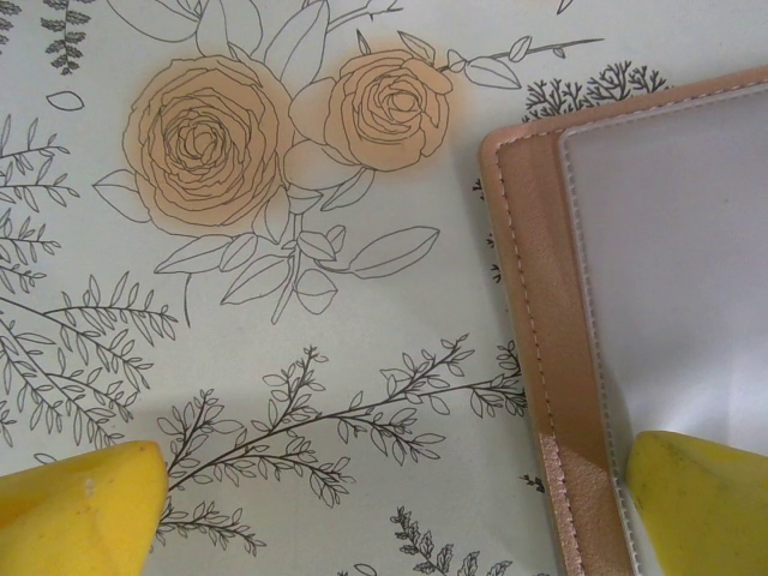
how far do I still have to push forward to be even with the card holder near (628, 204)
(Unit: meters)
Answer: Still 0.024 m.
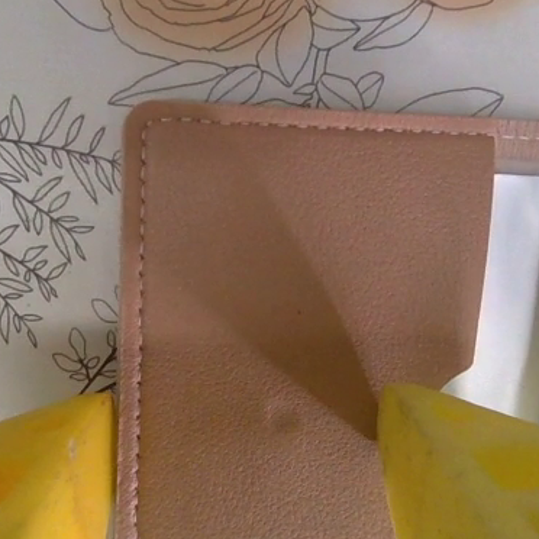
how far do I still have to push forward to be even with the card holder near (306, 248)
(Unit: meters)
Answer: Still 0.010 m.
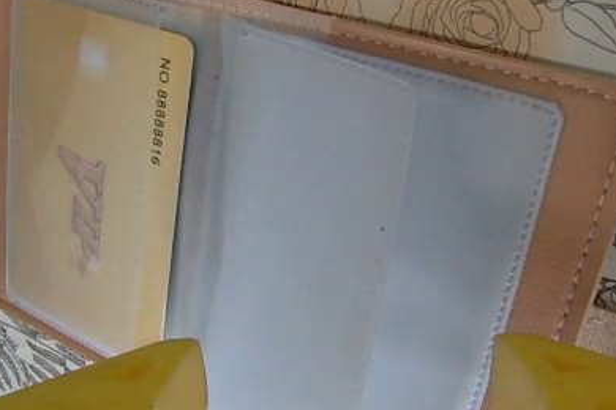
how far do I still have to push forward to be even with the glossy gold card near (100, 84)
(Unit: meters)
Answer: Still 0.074 m.
